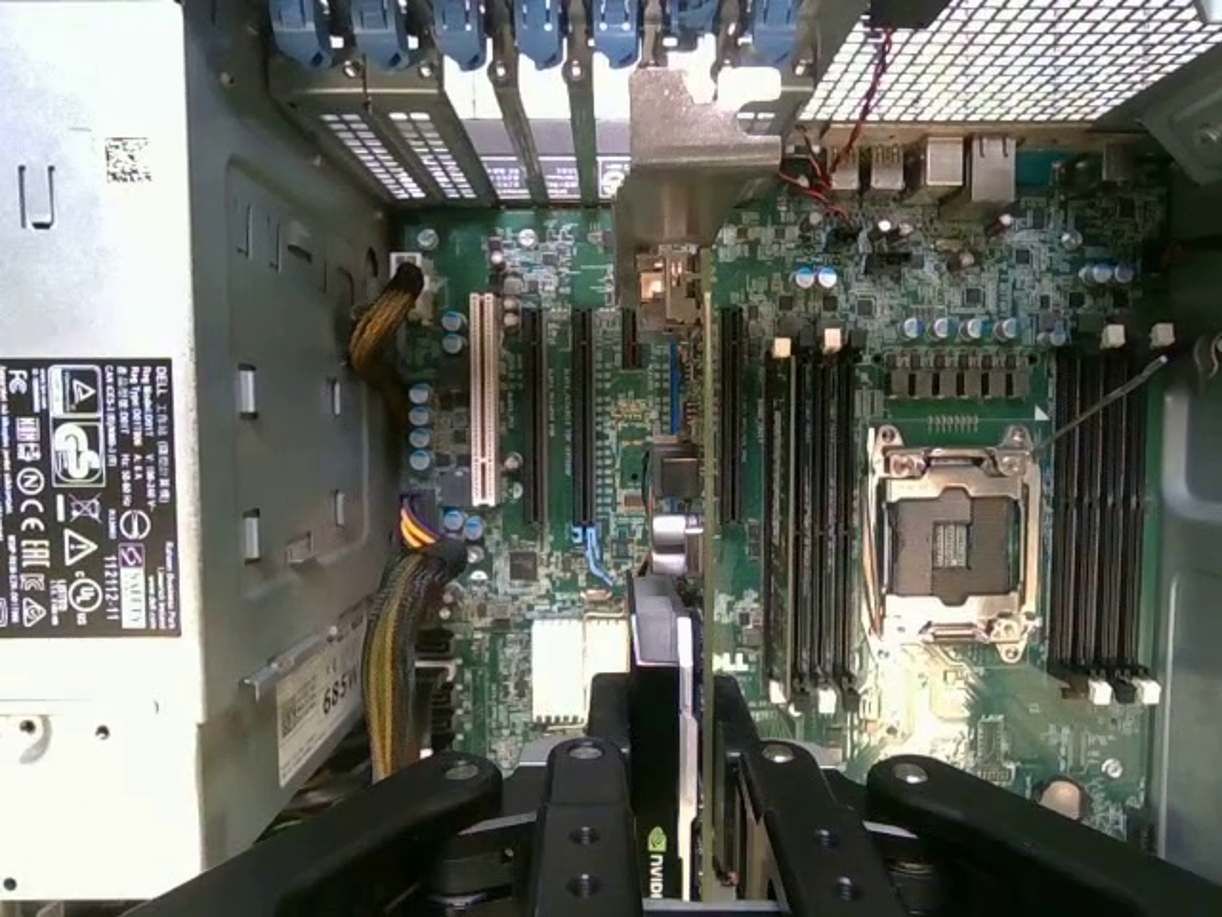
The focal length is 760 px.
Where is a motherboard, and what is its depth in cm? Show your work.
Pixel: (936, 574)
Edge pixels: (401, 477), (1155, 497)
Span in the image = √((1155 − 401)² + (497 − 477)²) = 754 px
Real span ≈ 32.1 cm
Depth = focal length × real span ÷ span in the image = 760 × 32.1 ÷ 754 = 32.4 cm
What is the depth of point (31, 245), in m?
0.169
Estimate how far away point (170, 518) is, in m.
0.174
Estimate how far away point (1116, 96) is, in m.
0.256
